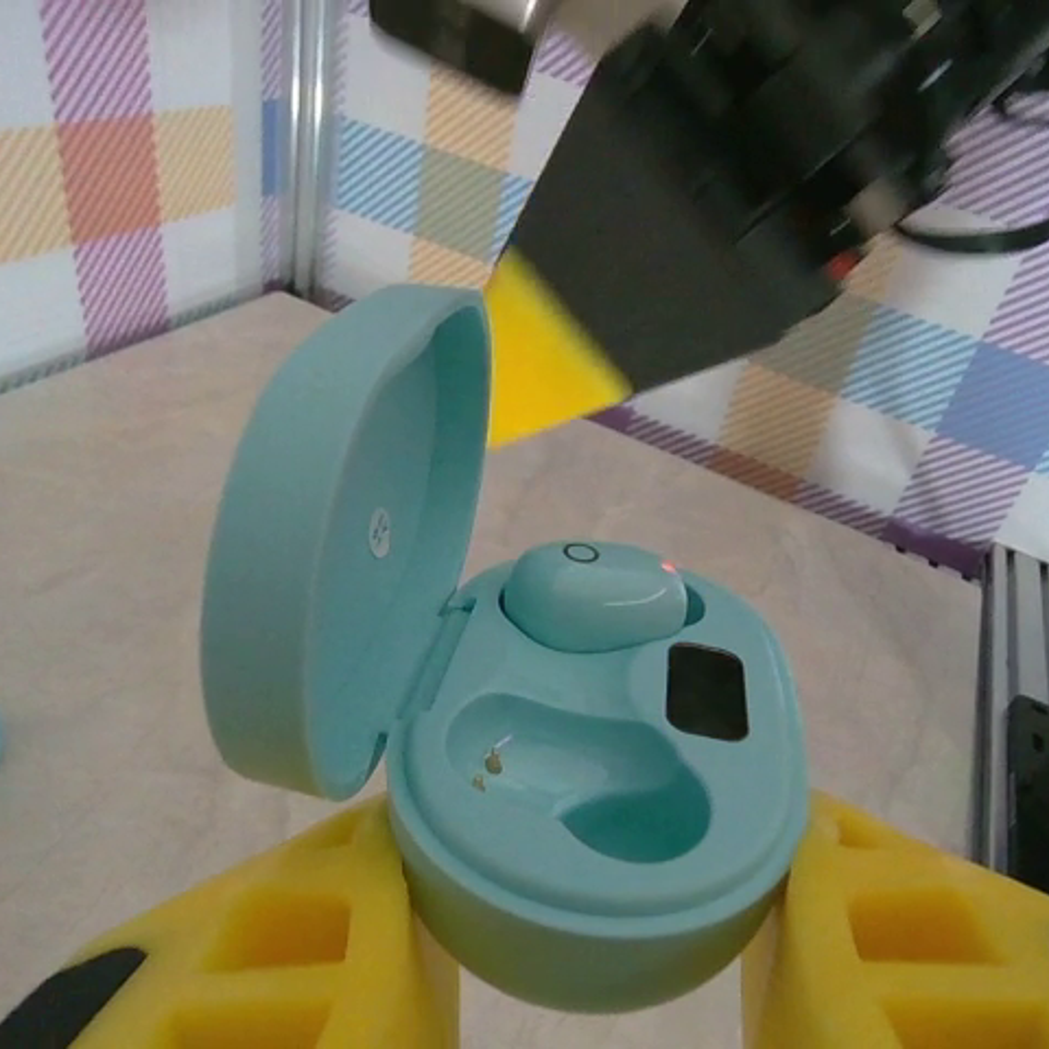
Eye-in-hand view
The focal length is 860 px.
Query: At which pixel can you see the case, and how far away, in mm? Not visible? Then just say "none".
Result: (628, 886), 64 mm
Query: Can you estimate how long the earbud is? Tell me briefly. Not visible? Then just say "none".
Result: I'd guess 21 mm.
